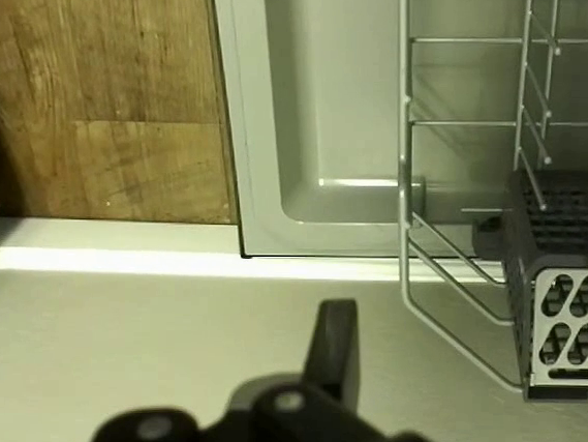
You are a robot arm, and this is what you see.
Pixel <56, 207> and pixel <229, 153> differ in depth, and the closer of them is pixel <229, 153>.
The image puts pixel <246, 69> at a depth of 60.1 cm.
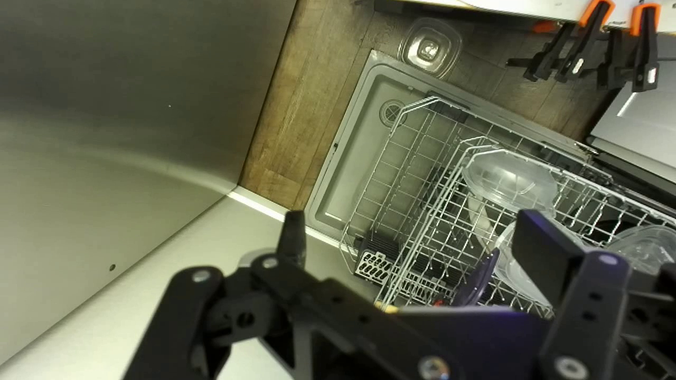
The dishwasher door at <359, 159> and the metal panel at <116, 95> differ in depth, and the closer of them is the metal panel.
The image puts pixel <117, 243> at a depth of 81.0 cm.
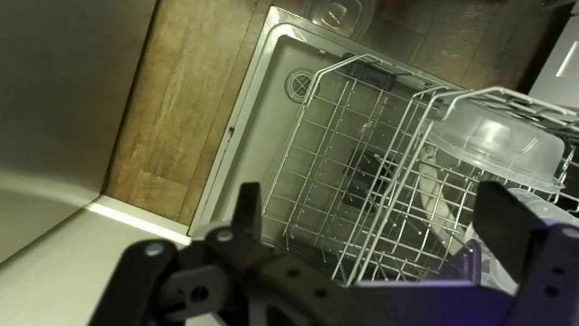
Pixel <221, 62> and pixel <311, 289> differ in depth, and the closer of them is pixel <311, 289>.
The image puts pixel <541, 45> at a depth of 105.0 cm.
